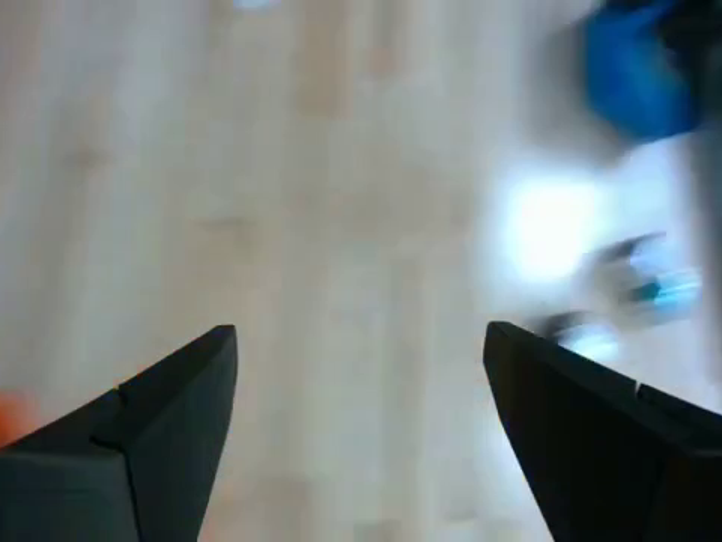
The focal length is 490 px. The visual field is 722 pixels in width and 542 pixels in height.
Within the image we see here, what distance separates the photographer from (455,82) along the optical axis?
1.239 ft

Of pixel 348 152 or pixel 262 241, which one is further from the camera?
pixel 348 152

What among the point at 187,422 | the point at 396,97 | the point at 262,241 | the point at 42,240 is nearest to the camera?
the point at 187,422

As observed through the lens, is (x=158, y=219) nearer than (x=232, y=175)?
Yes

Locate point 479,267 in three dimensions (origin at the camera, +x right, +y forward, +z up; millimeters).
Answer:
(79, 338, 3)

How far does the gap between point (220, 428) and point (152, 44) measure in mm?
247

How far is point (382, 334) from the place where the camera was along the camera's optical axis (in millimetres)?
287

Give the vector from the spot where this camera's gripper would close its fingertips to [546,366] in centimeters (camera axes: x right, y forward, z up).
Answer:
(2.8, -2.5, 0.1)

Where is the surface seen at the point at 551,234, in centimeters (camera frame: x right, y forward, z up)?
(14.5, 38.5, 2.9)

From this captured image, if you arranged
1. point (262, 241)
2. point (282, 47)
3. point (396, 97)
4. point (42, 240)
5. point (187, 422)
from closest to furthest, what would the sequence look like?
point (187, 422) → point (42, 240) → point (262, 241) → point (282, 47) → point (396, 97)

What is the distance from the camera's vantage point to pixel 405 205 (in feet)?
1.051

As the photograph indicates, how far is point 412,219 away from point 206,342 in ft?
0.791

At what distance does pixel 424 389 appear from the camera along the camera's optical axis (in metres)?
0.291

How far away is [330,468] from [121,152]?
19.2 centimetres

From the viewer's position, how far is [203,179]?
0.256m

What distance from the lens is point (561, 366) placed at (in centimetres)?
8.4

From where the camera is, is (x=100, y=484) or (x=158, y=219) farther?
(x=158, y=219)

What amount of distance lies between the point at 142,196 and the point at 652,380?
15.47 inches

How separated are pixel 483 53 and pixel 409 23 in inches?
2.87

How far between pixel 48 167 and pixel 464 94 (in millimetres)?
290

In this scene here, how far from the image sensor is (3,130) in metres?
0.213

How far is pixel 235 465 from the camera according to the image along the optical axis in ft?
0.744

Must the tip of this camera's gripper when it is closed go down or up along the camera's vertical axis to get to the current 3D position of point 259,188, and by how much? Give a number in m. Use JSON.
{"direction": "up", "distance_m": 0.064}

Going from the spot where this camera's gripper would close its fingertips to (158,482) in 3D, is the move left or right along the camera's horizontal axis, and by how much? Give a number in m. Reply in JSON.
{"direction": "left", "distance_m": 0.031}

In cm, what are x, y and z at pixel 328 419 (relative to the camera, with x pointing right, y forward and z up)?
(-1.7, 25.6, -7.7)

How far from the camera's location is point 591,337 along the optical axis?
334 mm

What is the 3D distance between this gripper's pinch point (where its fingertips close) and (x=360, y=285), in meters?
0.178
